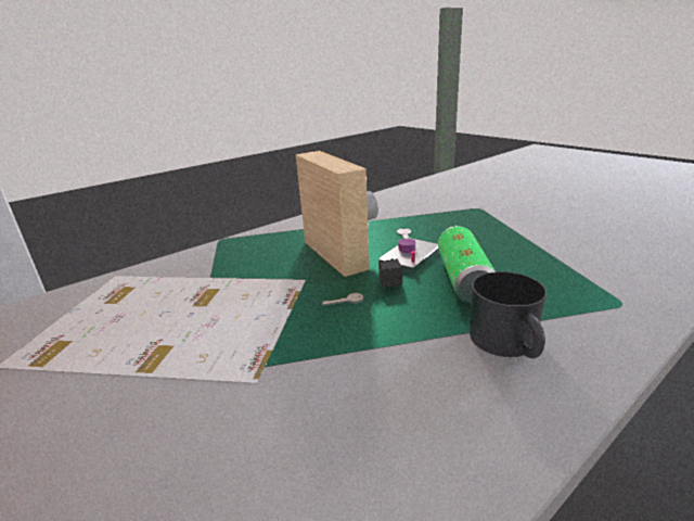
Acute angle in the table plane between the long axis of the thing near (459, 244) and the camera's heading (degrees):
3°
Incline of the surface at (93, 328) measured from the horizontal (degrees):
0°
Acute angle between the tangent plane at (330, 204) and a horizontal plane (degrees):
90°
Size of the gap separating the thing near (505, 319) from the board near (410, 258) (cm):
14 centimeters
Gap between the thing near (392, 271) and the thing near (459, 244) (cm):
6 centimeters
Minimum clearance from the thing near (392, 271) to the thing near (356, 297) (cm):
4 centimeters
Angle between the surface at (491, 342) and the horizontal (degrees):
88°
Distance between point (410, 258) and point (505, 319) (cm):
23 centimeters
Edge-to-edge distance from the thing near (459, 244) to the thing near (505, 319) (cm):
3 centimeters
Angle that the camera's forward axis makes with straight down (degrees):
64°
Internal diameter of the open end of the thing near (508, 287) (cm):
7 centimeters
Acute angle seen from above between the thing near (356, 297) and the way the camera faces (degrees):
88°
